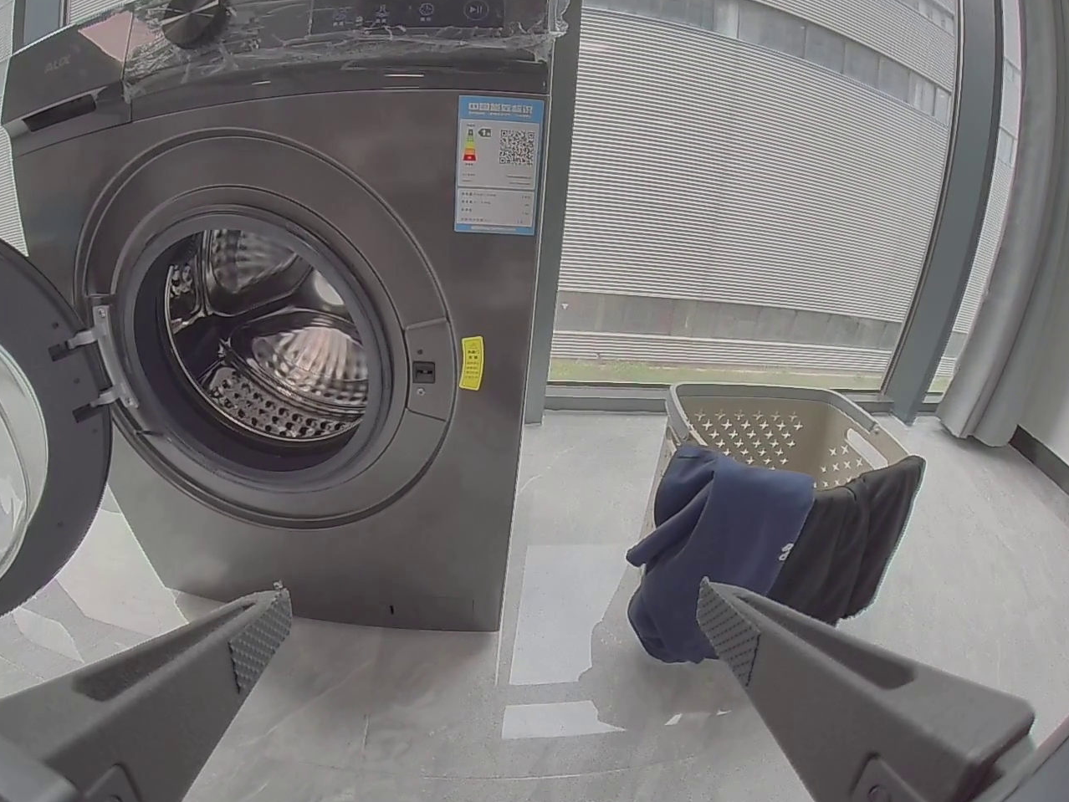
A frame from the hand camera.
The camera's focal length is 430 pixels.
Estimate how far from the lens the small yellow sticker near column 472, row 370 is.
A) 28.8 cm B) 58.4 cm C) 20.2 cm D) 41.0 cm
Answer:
D
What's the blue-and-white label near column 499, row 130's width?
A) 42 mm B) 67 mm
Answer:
B
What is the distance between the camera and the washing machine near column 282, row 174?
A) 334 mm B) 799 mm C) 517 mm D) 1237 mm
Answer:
A
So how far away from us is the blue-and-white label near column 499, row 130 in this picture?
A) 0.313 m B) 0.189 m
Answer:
A
